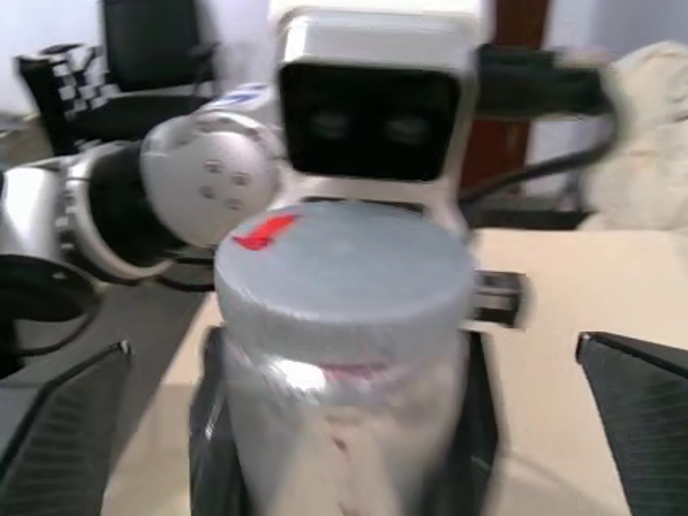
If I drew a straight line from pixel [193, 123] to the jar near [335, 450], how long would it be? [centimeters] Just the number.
18.2
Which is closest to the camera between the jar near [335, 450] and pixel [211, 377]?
jar near [335, 450]
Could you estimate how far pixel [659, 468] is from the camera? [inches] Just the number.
3.2
